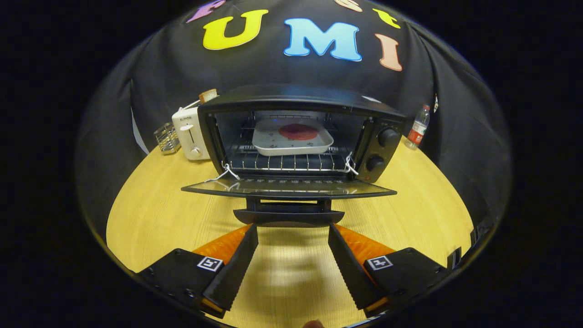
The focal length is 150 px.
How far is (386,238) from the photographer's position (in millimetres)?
173

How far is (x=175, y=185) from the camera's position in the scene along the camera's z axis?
0.710 ft

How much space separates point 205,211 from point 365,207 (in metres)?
0.27

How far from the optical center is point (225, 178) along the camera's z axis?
8.25 inches

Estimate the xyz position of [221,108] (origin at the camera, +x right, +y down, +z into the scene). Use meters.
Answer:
(-0.085, -0.076, 0.140)

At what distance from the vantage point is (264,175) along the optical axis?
23.6 centimetres

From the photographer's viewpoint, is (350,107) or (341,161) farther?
(341,161)

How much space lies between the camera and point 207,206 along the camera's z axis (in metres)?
0.20

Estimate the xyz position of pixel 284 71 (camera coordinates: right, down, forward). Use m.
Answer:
(-0.049, -0.472, 0.505)

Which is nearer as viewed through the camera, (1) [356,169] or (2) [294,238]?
(2) [294,238]

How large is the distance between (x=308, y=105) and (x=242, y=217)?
0.15 metres

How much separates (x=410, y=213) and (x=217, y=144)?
1.217 ft

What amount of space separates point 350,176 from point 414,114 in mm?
867

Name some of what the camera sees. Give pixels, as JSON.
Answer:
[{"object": "toaster oven door", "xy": [288, 187]}, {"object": "wire rack", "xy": [285, 161]}, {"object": "wooden tabletop", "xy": [172, 213]}, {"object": "white tray", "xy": [292, 142]}, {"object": "plastic bottle", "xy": [417, 127]}, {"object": "small clear holder", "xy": [167, 139]}]

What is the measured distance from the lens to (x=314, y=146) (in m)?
0.26

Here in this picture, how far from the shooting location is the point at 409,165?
350 millimetres

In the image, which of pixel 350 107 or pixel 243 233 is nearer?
pixel 243 233

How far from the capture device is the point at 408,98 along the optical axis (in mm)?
566
